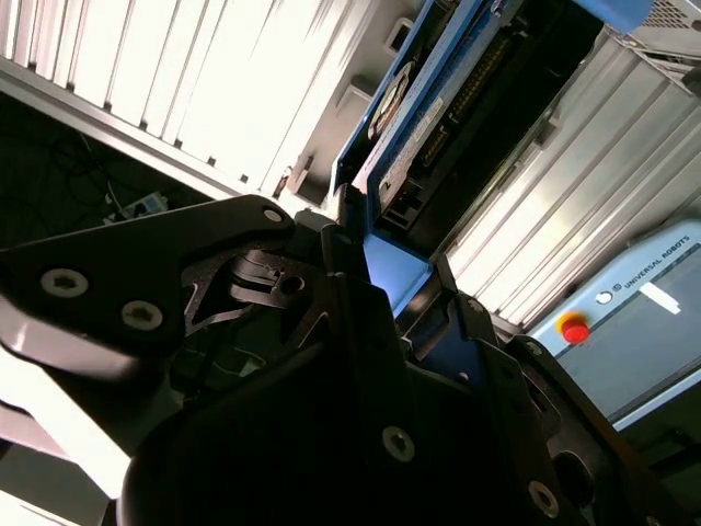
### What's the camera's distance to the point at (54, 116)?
46.3cm

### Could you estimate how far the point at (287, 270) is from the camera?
10.9cm

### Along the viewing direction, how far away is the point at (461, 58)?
12.7cm

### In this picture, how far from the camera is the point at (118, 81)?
44.5cm

